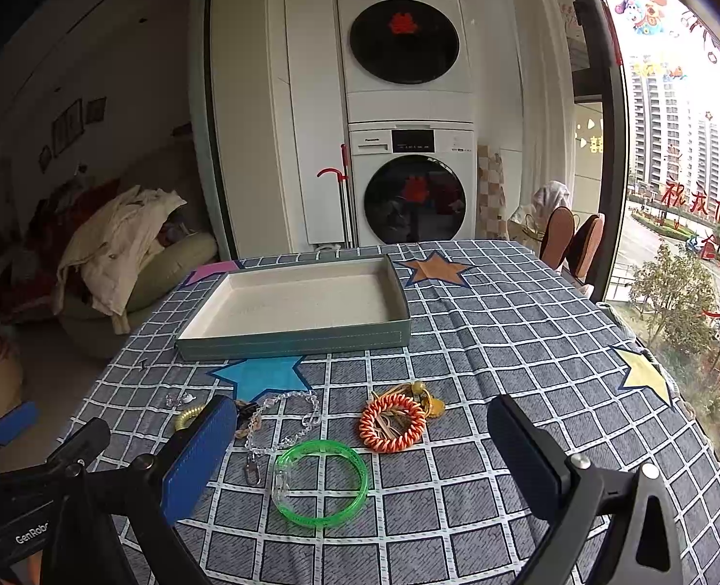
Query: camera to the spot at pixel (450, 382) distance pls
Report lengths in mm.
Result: That's 278 millimeters.
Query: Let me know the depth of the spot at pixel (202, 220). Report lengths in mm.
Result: It's roughly 1270 millimeters from the lens.
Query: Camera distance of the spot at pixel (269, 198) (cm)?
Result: It's about 114.5 centimeters away.
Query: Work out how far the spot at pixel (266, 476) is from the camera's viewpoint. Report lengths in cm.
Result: Approximately 19.7 centimeters.
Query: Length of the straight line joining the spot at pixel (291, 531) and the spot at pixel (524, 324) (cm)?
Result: About 35.3 centimeters apart.
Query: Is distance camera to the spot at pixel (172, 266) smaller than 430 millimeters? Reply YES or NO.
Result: NO.
